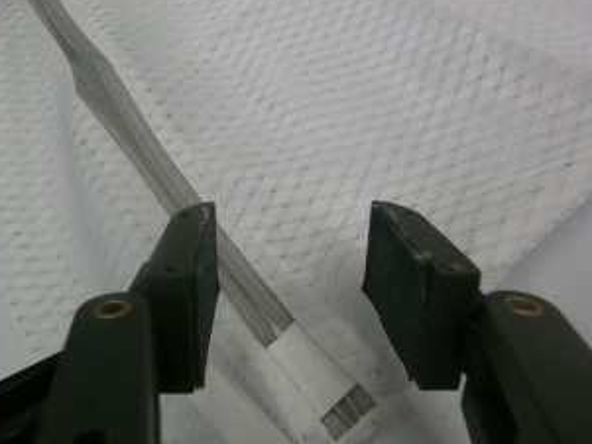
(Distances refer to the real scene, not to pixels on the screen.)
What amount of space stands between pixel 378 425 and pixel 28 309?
0.388 feet

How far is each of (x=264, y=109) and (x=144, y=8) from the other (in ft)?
0.316

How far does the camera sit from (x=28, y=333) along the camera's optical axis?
13.2cm

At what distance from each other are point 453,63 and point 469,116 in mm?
24

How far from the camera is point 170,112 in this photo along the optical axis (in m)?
0.173

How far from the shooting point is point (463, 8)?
0.562ft

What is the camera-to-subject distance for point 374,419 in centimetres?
11.2

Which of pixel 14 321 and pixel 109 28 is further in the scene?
pixel 109 28

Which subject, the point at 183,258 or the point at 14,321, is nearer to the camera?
the point at 183,258

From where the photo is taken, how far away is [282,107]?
0.168 meters

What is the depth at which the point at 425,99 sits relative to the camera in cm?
15.8

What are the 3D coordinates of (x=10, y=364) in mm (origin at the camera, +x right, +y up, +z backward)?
(-92, -46, -132)

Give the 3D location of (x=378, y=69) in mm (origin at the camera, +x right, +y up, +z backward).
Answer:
(32, 59, -168)

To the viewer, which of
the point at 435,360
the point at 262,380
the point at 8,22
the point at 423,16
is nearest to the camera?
the point at 435,360

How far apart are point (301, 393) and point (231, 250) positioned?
48mm

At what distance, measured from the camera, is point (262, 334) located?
12.2cm

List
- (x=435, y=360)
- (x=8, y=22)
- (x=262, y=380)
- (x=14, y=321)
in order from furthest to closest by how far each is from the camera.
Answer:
(x=8, y=22)
(x=14, y=321)
(x=262, y=380)
(x=435, y=360)

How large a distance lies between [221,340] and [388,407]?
0.152 ft

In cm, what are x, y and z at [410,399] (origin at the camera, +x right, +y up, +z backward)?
(2.7, -4.2, -10.2)

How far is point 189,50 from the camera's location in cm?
19.1

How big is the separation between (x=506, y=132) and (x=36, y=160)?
0.605ft

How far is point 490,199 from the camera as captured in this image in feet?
0.445

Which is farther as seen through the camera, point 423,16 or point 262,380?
point 423,16
